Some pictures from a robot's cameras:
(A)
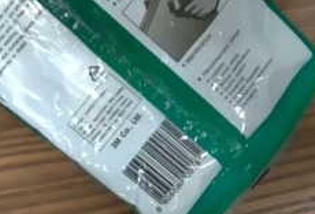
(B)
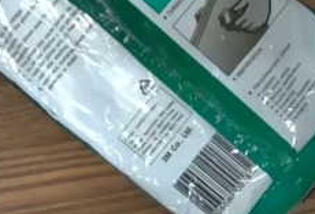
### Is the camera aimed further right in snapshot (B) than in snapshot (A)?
No

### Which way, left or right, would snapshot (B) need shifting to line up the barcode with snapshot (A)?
Left

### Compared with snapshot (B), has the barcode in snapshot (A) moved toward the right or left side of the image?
Left

